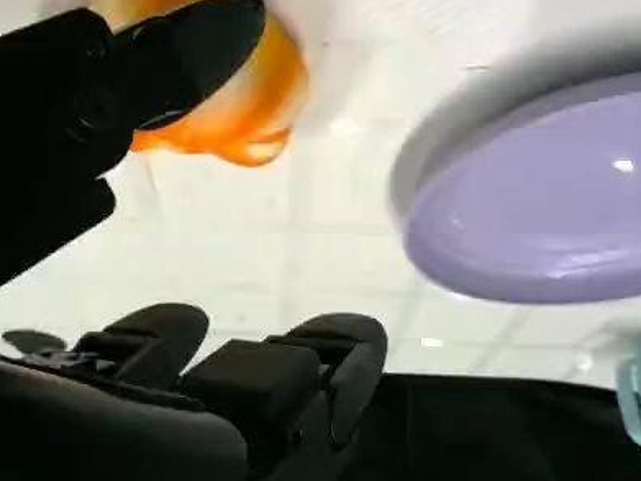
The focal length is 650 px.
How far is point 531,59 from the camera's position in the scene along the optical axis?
27.2 cm

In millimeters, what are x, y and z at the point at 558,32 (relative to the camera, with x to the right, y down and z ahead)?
(89, -79, 260)

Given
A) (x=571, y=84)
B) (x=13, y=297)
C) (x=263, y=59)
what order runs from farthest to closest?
(x=13, y=297) → (x=571, y=84) → (x=263, y=59)

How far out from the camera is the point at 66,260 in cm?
41.8

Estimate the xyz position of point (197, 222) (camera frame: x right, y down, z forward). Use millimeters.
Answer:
(-74, -11, 380)

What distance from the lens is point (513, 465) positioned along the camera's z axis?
918mm

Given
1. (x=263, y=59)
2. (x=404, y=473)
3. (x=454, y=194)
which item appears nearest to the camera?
(x=263, y=59)

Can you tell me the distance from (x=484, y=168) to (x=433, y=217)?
3.9 cm

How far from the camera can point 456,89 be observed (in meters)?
0.286

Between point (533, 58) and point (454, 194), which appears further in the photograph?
point (454, 194)

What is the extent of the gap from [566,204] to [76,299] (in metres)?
0.343

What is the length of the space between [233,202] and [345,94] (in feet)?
0.337

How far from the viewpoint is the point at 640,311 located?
483mm

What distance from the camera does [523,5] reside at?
24.8 centimetres

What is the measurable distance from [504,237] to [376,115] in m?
0.129

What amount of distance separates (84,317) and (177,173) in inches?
9.01

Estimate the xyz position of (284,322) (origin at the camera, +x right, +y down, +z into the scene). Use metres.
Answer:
(-0.029, 0.066, 0.510)

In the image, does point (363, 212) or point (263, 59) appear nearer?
point (263, 59)

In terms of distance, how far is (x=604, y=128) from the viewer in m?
0.310

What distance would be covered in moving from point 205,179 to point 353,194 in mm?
80

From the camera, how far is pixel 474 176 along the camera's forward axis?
0.337 metres

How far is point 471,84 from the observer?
0.929ft

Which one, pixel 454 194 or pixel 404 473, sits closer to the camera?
pixel 454 194
